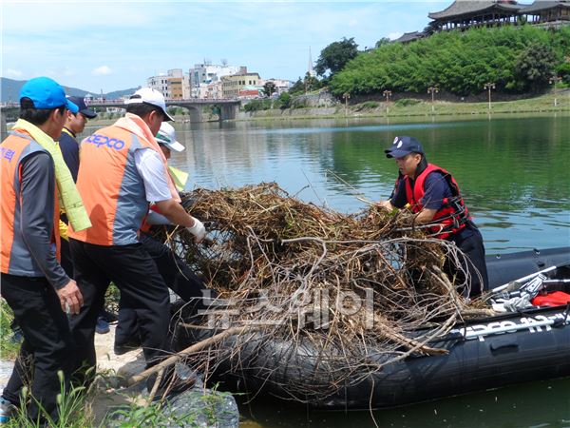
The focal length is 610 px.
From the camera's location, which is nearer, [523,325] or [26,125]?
[26,125]

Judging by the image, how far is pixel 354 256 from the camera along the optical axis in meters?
4.56

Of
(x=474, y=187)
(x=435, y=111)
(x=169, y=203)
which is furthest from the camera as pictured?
(x=435, y=111)

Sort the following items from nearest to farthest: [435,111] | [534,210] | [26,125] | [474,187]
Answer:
[26,125]
[534,210]
[474,187]
[435,111]

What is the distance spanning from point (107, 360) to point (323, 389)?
167 cm

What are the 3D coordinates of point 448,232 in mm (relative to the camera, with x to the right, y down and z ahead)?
(1388, 157, 5129)

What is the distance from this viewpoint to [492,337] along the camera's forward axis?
188 inches

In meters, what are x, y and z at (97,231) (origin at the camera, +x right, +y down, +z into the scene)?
(-1.14, 0.11, 3.68)

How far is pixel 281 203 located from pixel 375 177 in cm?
1409

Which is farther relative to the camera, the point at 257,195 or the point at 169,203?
the point at 257,195

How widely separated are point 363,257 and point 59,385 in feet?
7.87

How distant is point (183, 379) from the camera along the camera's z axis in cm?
404

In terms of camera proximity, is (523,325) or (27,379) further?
(523,325)

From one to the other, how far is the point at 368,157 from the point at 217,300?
2065 centimetres

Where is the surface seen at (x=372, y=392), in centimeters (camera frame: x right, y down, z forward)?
(65, 131, 446)

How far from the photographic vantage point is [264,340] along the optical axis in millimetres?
4395

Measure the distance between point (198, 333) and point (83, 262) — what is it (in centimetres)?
118

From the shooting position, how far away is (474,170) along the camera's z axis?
63.1ft

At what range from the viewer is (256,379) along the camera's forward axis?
4.52m

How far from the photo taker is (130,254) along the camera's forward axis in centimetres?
372

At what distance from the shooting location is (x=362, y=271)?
15.3 ft

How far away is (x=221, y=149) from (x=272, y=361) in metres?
29.5

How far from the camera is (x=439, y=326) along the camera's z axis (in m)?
4.59
